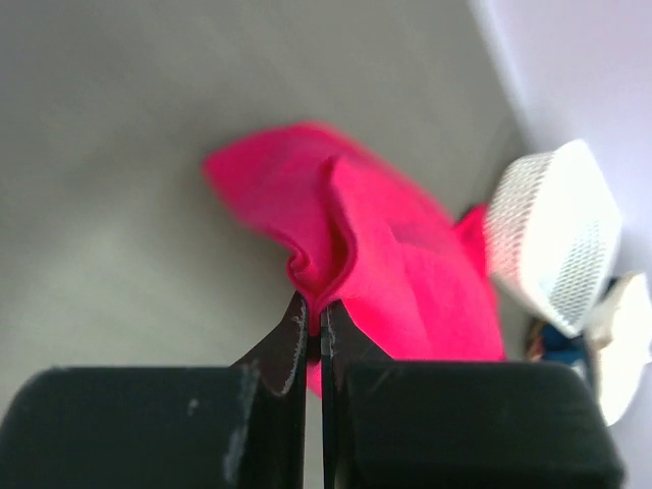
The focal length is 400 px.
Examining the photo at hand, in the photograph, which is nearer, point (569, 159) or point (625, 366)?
point (569, 159)

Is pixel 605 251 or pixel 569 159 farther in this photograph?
pixel 605 251

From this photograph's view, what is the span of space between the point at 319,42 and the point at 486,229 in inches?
14.78

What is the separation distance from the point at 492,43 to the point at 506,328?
1.545ft

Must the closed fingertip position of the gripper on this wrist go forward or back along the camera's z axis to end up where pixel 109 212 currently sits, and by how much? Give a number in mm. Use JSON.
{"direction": "forward", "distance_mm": 144}

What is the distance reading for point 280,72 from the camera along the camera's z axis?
0.360m

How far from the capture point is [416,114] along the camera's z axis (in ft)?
1.567

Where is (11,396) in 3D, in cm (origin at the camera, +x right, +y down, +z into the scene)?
(-21.9, 10.4, 27.5)

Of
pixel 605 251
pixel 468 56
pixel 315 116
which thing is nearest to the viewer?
pixel 315 116

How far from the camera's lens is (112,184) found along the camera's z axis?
29.1 centimetres

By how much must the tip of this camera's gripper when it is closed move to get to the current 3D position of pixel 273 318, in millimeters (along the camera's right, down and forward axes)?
(-50, 53, 251)

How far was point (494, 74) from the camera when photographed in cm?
56.5

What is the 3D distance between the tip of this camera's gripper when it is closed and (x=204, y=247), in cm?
22.0

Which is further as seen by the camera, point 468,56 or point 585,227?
point 585,227

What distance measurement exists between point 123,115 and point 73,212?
0.078 meters

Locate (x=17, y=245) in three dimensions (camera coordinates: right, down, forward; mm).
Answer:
(-205, -1, 263)

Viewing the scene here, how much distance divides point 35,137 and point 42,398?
0.966ft

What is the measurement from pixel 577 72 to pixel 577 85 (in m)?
0.021

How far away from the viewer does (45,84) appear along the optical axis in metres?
0.257

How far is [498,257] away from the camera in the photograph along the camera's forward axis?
59.5cm

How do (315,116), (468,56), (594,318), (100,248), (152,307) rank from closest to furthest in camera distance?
(100,248) < (152,307) < (315,116) < (468,56) < (594,318)

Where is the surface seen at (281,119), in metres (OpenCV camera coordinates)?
(-0.042, -0.117, 0.369)

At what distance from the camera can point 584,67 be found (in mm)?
549

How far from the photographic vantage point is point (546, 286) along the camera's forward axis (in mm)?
765

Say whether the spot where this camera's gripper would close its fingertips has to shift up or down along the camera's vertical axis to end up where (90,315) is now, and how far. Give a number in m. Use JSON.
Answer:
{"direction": "down", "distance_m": 0.033}

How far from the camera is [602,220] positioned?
746mm

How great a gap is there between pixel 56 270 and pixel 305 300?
9.34 inches
